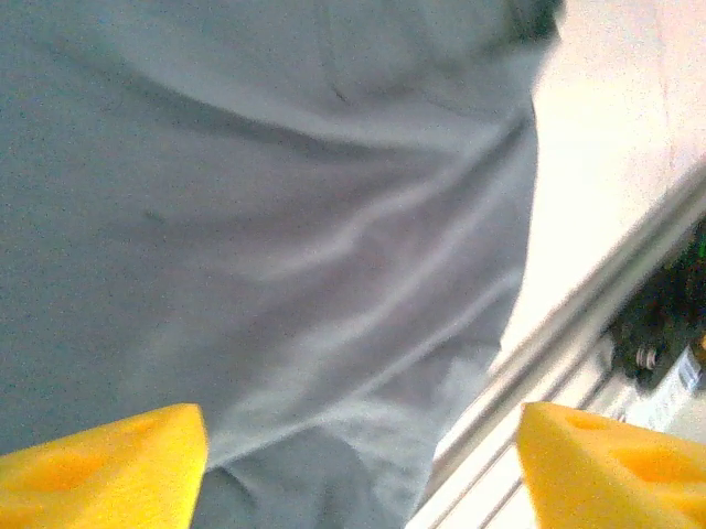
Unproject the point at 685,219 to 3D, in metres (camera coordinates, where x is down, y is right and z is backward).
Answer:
(-0.036, 0.268, -0.346)

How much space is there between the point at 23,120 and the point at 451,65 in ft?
0.644

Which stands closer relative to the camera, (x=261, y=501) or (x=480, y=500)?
(x=261, y=501)

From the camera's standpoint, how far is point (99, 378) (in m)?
0.164

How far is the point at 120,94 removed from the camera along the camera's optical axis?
16.3 centimetres

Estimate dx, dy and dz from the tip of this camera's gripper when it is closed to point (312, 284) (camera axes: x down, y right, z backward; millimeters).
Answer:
(-25, -21, -110)

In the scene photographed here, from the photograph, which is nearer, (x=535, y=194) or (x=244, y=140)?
(x=244, y=140)

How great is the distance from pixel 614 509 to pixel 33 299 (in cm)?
18.0

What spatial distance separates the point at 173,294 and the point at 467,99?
182 millimetres

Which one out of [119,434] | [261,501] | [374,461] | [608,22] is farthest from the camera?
[608,22]

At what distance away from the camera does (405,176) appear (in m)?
0.223

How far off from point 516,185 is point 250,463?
8.17 inches

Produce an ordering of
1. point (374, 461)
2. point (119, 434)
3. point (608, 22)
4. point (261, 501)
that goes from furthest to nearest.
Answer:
point (608, 22) > point (374, 461) > point (261, 501) > point (119, 434)

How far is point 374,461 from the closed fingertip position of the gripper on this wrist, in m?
0.146

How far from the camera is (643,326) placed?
0.324 meters

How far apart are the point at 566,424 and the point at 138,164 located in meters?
0.166

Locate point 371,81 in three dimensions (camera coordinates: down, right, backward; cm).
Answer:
(-9.0, 0.9, -21.2)

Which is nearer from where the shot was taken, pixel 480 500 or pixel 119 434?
pixel 119 434

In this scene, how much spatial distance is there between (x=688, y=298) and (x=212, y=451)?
14.04 inches

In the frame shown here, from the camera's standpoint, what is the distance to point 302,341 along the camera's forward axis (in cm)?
20.0

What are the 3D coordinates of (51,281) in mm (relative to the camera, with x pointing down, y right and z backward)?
(6, -110, -157)

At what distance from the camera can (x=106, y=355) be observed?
0.165 meters

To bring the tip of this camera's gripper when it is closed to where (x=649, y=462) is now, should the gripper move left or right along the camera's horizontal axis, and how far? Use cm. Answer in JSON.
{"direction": "right", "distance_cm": 4.8}

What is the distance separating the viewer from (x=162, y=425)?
0.079 metres

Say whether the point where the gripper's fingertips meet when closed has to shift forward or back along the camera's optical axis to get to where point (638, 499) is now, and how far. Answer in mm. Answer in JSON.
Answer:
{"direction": "back", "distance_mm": 37}

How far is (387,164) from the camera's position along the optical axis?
0.713 ft

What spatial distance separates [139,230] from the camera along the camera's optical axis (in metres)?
0.169
